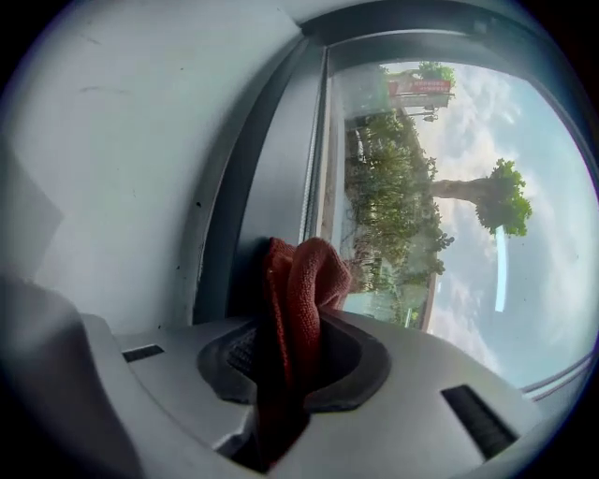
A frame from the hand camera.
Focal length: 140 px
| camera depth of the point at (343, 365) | 2 in. |
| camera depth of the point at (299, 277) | 4 in. |
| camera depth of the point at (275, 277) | 4 in. |
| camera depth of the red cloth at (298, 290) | 3 in. |
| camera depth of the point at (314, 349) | 3 in. |
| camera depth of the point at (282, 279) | 4 in. |
